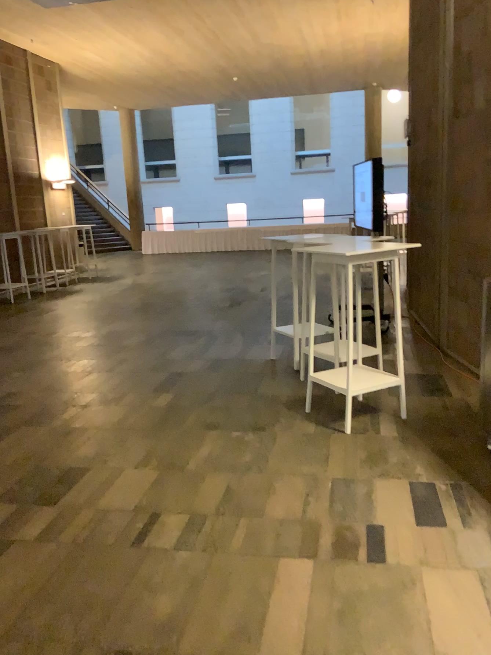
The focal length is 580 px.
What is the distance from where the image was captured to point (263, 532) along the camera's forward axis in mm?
2712

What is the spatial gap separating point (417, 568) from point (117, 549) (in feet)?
4.26

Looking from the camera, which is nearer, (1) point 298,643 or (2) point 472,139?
(1) point 298,643

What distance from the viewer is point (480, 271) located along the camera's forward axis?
15.0ft

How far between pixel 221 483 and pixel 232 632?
3.78 ft

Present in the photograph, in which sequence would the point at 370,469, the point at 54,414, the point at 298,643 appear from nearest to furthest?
the point at 298,643
the point at 370,469
the point at 54,414

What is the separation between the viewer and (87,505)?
3034mm

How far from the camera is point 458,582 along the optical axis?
7.51 feet

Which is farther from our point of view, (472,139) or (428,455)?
(472,139)

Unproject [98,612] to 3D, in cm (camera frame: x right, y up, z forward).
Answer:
(-56, -108, 222)

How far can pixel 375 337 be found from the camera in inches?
179

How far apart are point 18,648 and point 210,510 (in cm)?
110

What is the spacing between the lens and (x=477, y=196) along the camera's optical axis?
4.54 m

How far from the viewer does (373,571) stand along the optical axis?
2.39 meters

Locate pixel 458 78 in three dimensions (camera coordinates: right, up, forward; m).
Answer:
(1.71, 2.00, 4.69)

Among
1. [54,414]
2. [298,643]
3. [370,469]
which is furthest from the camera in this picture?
[54,414]

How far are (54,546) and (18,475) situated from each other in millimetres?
881

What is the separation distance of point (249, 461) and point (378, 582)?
1.28 metres

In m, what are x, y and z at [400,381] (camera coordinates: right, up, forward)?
(1.05, -0.37, 3.96)

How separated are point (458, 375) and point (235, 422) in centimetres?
199

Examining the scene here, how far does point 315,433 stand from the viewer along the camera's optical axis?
3.83m

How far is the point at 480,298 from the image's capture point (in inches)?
179

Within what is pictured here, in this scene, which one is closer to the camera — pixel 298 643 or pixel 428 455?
pixel 298 643
